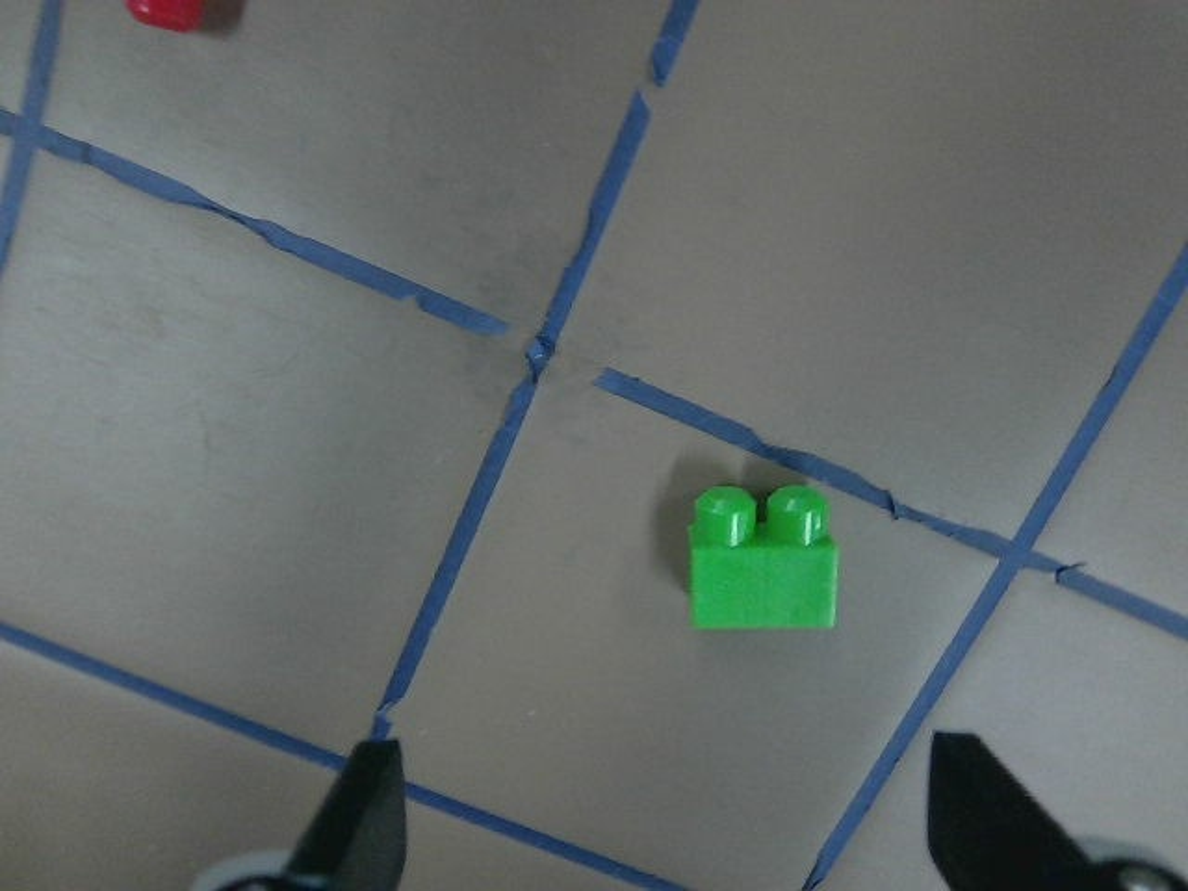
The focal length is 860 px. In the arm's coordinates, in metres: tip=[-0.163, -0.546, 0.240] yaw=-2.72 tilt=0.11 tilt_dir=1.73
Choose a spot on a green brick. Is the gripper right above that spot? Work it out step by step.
Green brick: pixel (765, 574)
Spot straight below the gripper: (638, 458)
Error right in the picture ~ 0.054 m
Error up in the picture ~ -0.046 m
Picture right, in the arm's axes = (cos(yaw), sin(yaw)) = (cos(-2.72), sin(-2.72)) = (-0.912, -0.409)
Picture up, in the arm's axes = (-sin(yaw), cos(yaw)) = (0.409, -0.912)
Move = error right * picture right + error up * picture up = 0.054 * (-0.912, -0.409) + (-0.046) * (0.409, -0.912) = (-0.068, 0.020) m
New position = tip + move = (-0.163, -0.546) + (-0.068, 0.020) = (-0.231, -0.526) m
Length of the move = sqrt((-0.068)**2 + 0.020**2) = 0.071 m
Lined up (within 0.02 m)? 0.071 >= 0.02, so no
